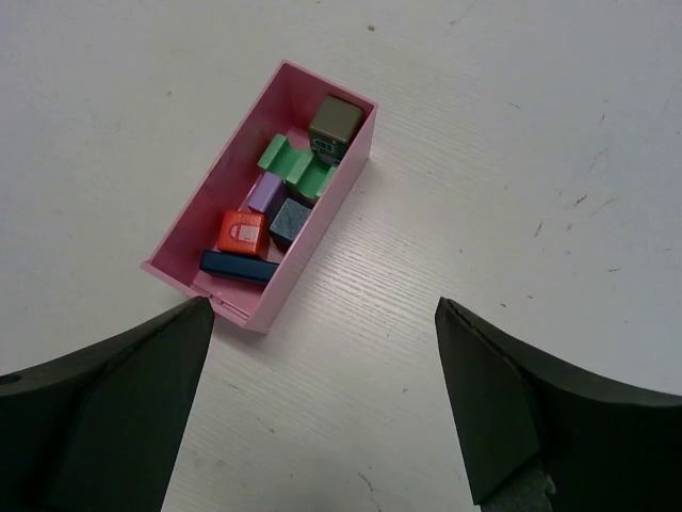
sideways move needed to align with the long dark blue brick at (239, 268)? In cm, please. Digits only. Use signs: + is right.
-6.5
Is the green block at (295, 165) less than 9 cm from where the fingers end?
no
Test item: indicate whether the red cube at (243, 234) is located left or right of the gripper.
left
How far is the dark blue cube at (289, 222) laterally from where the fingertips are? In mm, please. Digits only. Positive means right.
-32
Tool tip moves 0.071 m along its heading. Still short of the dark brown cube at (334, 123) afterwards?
yes
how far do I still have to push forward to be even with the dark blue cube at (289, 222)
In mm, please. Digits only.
128
